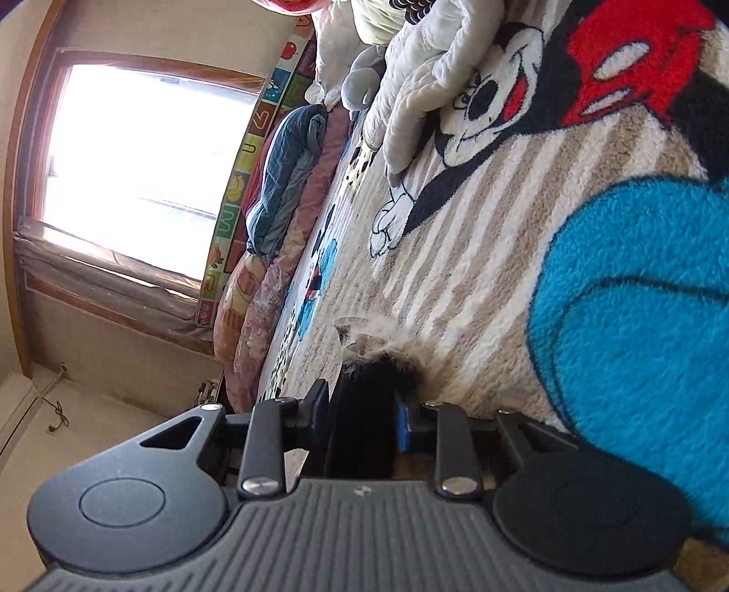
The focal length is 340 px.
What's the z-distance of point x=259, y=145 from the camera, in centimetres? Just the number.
135.0

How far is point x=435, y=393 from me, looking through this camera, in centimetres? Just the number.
13.5

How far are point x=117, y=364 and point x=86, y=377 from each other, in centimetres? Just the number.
41.8

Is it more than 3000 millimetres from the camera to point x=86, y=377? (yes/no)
No.

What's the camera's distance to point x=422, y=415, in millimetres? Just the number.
93

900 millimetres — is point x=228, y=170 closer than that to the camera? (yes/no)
No.

